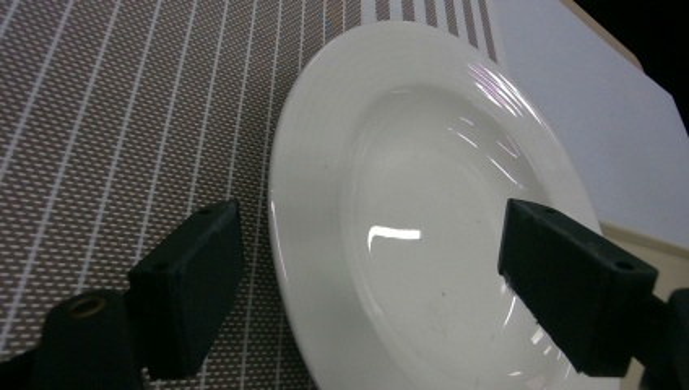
camera-to-placemat at (122, 122) distance	5 inches
camera-to-point (606, 164) distance	14 inches
camera-to-point (228, 117) distance	6 inches
camera-to-point (515, 176) distance	8 inches
camera-to-plate at (423, 226) distance	7 inches
